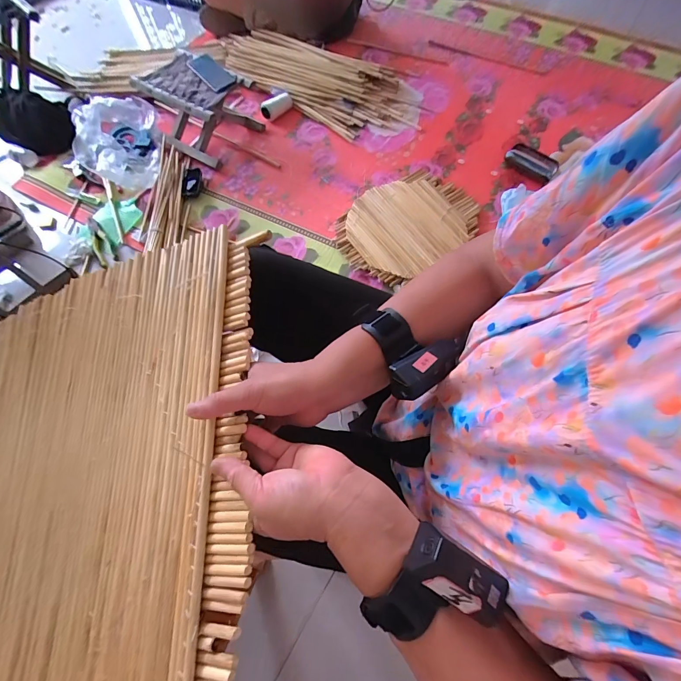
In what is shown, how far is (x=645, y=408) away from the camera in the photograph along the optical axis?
15.4 centimetres

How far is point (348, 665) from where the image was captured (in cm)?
56.6

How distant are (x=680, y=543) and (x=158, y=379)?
402 millimetres

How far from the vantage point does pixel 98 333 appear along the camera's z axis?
1.434ft

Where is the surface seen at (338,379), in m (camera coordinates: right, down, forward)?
(-0.002, 0.037, 0.314)

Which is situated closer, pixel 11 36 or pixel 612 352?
pixel 612 352

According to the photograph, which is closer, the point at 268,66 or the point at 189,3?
the point at 268,66

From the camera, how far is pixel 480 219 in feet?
3.394

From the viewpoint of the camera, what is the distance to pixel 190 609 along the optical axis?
258 mm

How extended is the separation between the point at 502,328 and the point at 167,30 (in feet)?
6.390

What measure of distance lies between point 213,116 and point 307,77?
0.413m

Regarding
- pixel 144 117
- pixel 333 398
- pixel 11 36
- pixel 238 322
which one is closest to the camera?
pixel 333 398

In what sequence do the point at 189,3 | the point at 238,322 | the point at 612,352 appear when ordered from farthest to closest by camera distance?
the point at 189,3 > the point at 238,322 > the point at 612,352

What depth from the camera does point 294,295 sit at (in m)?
0.531

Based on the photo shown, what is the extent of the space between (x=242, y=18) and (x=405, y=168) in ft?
2.632

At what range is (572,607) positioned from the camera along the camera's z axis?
0.181 m

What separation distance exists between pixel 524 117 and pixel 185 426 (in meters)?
1.449

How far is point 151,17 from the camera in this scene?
1491 mm

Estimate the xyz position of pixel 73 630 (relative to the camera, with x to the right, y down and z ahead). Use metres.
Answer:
(-0.244, 0.267, 0.313)

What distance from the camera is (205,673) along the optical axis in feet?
0.806

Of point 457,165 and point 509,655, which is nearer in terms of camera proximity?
point 509,655

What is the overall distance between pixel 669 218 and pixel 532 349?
0.315ft

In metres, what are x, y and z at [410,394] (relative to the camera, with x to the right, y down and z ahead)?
(0.061, 0.048, 0.298)
